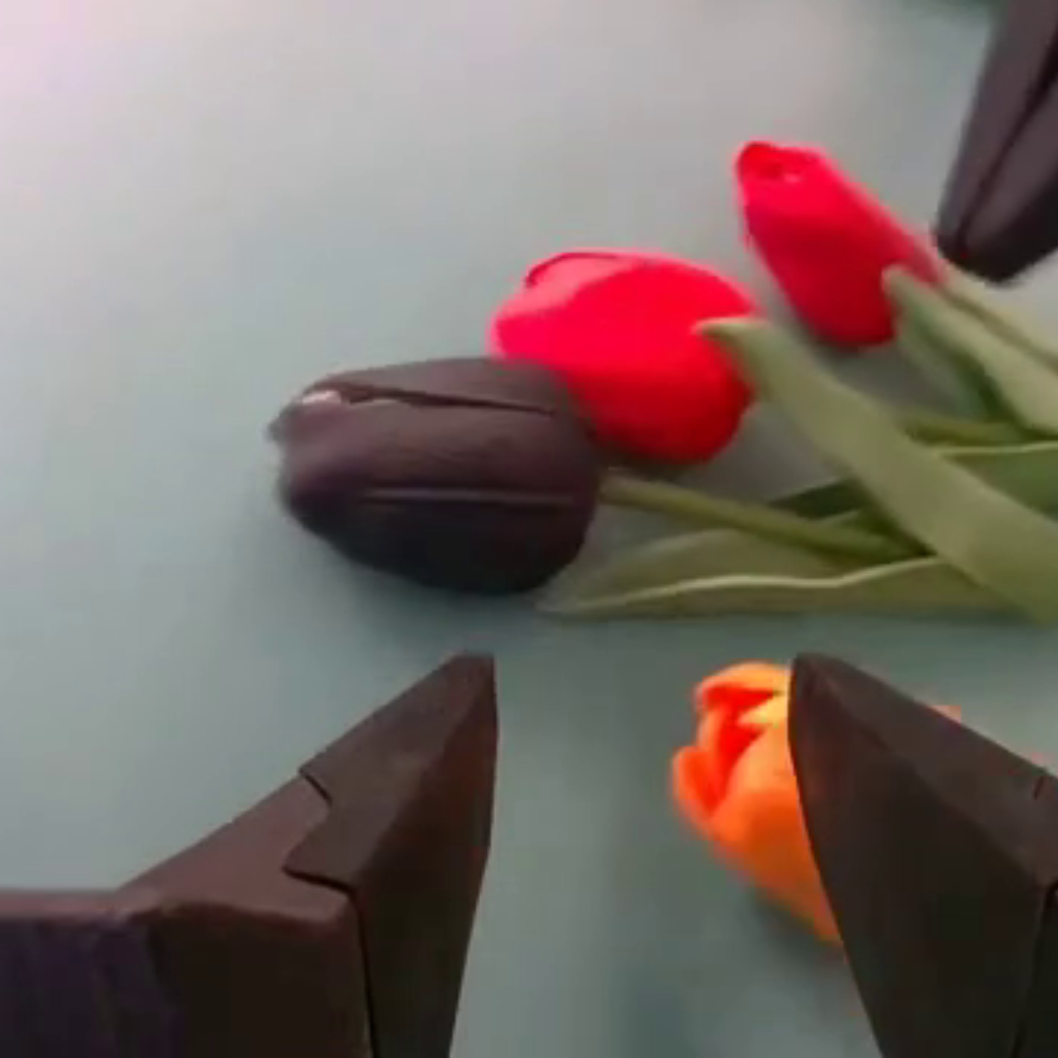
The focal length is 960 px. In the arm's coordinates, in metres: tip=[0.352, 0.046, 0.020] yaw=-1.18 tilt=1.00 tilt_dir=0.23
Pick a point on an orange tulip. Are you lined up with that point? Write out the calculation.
Orange tulip: pixel (753, 794)
Where the gripper would land if lowered vertically: (588, 802)
Error right in the image ≈ 0.013 m
Error up in the image ≈ -0.008 m
Image right, in the arm's axes = (cos(yaw), sin(yaw)) = (cos(-1.18), sin(-1.18)) = (0.381, -0.925)
Image up, in the arm's axes = (-sin(yaw), cos(yaw)) = (0.925, 0.381)
Move = error right * image right + error up * image up = 0.013 * (0.381, -0.925) + (-0.008) * (0.925, 0.381) = (-0.002, -0.015) m
New position = tip + move = (0.352, 0.046) + (-0.002, -0.015) = (0.350, 0.031) m
Distance to move = sqrt((-0.002)^2 + (-0.015)^2) = 0.015 m
Lined up (within 0.02 m)? 0.015 < 0.02, so yes
